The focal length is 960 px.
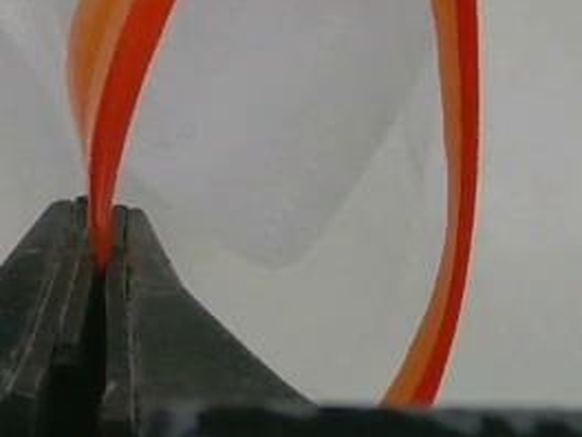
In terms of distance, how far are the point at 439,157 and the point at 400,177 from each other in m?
0.02

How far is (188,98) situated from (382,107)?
7.7 centimetres

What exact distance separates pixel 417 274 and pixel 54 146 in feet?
0.49

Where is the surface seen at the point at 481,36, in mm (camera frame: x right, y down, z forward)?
(76, -74, 399)

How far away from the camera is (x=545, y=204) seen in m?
0.40

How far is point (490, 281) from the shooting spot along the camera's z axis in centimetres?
38.9

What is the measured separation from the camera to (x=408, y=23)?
1.215 feet

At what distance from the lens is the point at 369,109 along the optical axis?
0.36m

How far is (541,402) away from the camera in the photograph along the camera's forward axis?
1.294 feet

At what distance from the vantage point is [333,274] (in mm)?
357

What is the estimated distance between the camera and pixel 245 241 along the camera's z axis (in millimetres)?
340

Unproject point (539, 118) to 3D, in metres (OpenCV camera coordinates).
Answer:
(0.099, -0.042, 0.407)

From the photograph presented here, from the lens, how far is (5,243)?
0.973 feet

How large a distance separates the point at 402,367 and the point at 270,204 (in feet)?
0.26

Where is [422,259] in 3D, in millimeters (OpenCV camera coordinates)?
(47, 14, 376)

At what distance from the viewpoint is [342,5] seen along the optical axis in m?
0.36
